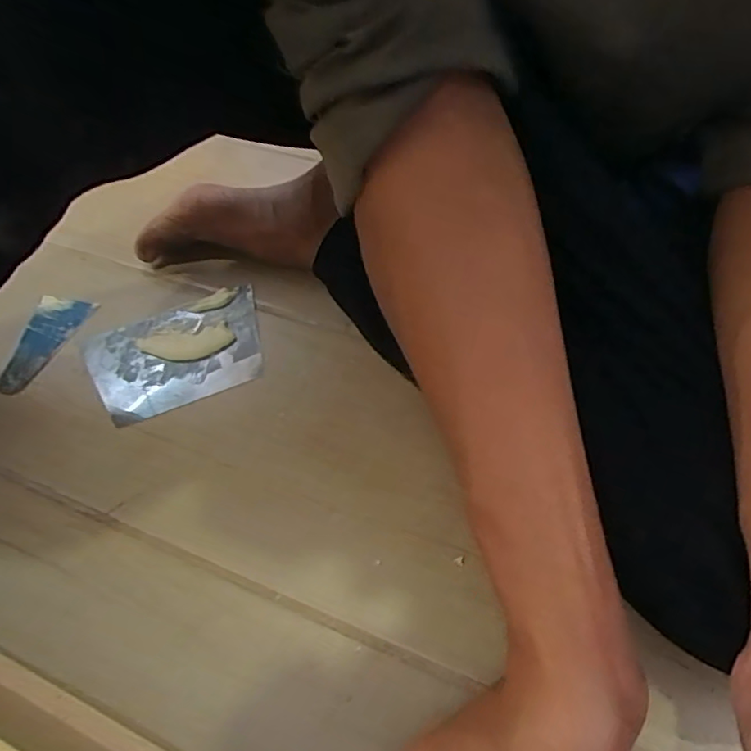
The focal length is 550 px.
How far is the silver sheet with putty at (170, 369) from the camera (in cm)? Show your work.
Edge pixels: (93, 386), (258, 326)
Physical span ≈ 13.7 cm
Span in pixels = √((258 - 93)² + (386 - 326)²) = 176 px
Distance from the camera = focal length × physical span / span in pixels = 550 × 13.7 / 176 = 42.8 cm
